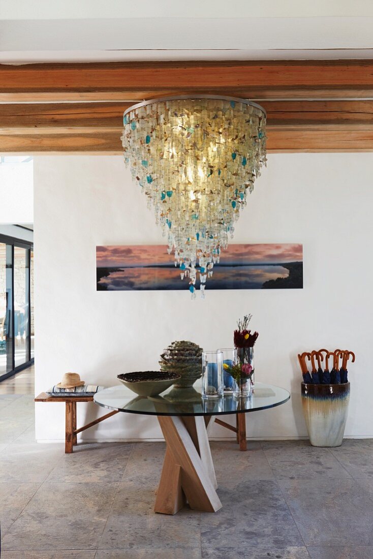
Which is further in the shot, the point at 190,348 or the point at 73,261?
the point at 73,261

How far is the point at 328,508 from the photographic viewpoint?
130 inches

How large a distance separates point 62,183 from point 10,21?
2.42 meters

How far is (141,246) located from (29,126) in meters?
1.48

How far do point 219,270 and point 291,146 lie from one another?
1266 millimetres

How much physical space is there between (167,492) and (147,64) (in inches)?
102

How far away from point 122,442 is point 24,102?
118 inches

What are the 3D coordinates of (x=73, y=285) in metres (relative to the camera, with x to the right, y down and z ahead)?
(-1.04, 0.06, 4.78)

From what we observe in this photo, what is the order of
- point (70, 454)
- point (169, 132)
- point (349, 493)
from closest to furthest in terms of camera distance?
point (169, 132) < point (349, 493) < point (70, 454)

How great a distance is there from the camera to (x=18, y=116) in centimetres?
372

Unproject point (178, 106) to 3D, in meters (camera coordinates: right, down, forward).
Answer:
(-0.05, -0.99, 2.97)

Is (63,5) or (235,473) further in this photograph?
(235,473)

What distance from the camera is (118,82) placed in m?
3.02

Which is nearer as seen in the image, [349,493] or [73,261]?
[349,493]

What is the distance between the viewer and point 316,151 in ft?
15.4

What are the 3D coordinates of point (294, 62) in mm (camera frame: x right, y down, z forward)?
(617, -1233, 2957)

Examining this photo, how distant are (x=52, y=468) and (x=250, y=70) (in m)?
3.24

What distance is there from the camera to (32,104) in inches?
146

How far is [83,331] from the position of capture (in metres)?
4.78

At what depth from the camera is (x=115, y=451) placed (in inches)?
176

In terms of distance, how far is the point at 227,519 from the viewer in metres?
3.16

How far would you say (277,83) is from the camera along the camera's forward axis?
3.00 m

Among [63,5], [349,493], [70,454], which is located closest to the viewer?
[63,5]
